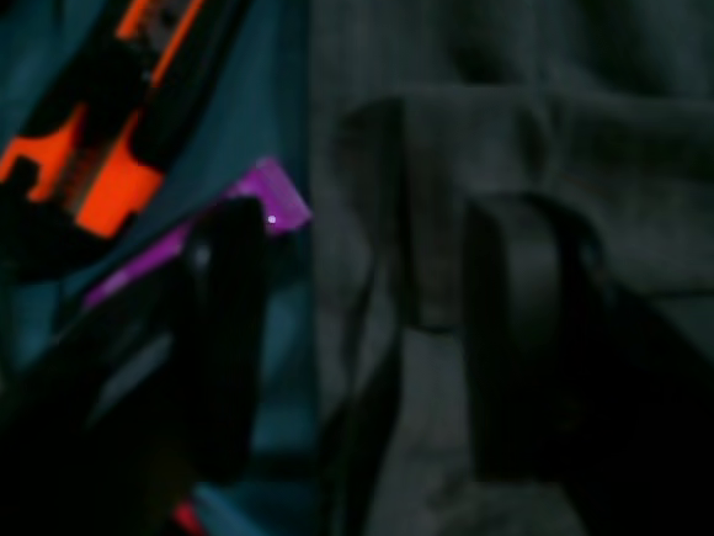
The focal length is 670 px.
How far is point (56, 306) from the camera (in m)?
0.203
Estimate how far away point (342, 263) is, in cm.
20.0
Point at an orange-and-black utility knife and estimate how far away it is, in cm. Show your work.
Location: (97, 144)
Endpoints: (96, 22), (209, 91)
Size in pixels = √((209 − 96)² + (91 − 22)²) = 132 px
Physical size ≈ 3.6 cm
Depth = focal length × physical size / size in pixels = 670 × 3.6 / 132 = 18.3 cm
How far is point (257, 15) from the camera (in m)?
0.201
